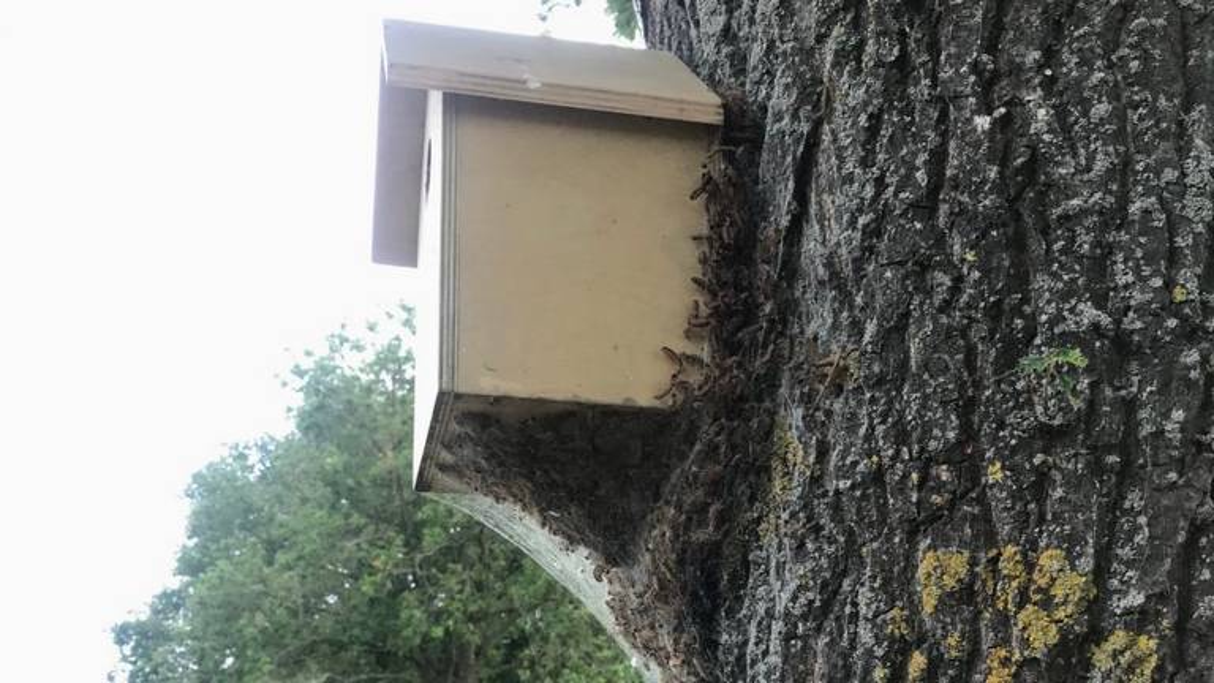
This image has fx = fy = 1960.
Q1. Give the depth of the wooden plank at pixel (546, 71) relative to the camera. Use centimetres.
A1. 115.9 cm

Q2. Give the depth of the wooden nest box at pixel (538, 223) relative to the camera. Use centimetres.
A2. 114.1 cm

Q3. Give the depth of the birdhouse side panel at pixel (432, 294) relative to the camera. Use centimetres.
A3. 121.0 cm

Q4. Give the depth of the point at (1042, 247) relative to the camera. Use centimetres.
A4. 97.9 cm

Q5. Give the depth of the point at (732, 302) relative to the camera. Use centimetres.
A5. 112.0 cm

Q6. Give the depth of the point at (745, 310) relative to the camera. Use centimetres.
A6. 111.3 cm

